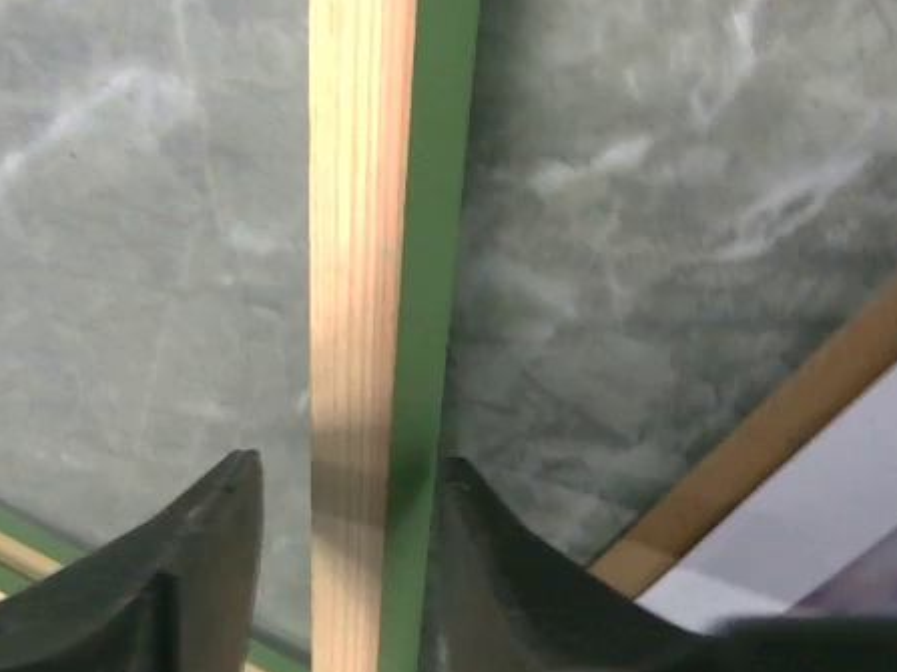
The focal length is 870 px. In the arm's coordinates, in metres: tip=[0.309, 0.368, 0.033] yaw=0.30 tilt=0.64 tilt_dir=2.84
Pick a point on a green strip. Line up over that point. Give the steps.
Green strip: at (444, 29)
Where the gripper would land: (347, 470)
Offset right in the picture ≈ 0.013 m
Offset up in the picture ≈ 0.072 m
Picture right, in the arm's axes = (cos(yaw), sin(yaw)) = (cos(0.30), sin(0.30)) = (0.955, 0.296)
Picture up, in the arm's axes = (-sin(yaw), cos(yaw)) = (-0.296, 0.955)
Move = offset right × picture right + offset up × picture up = 0.013 × (0.955, 0.296) + 0.072 × (-0.296, 0.955) = (-0.009, 0.073) m
Target = tip + move = (0.309, 0.368) + (-0.009, 0.073) = (0.300, 0.441) m
Distance to move = √((-0.009)² + 0.073²) = 0.074 m
Lined up before the move (within 0.02 m)? 0.074 ≥ 0.02, so no
